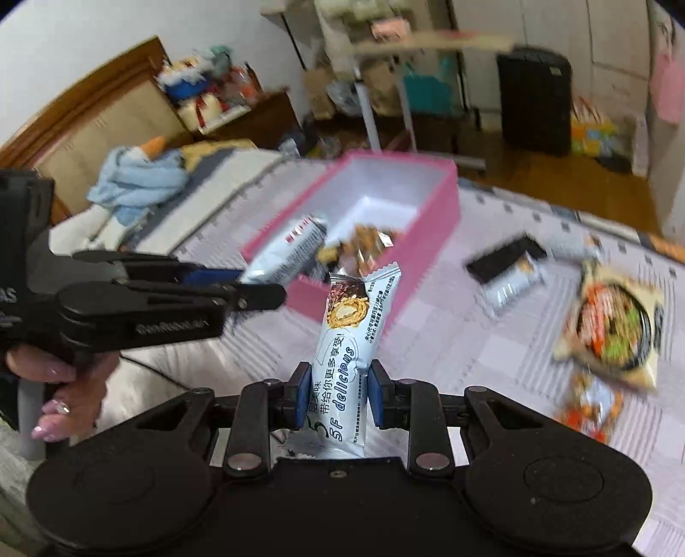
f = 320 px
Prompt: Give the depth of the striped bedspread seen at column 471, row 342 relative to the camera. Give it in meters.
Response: It's about 0.366 meters away.

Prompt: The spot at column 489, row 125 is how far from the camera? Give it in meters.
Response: Depth: 1.460 meters.

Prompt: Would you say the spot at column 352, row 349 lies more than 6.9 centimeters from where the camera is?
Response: Yes

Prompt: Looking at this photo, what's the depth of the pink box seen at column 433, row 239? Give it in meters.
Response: 0.433 meters or so.

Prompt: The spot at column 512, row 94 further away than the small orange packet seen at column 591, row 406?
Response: Yes

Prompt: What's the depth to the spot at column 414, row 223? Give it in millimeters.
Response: Roughly 372 millimeters from the viewpoint.

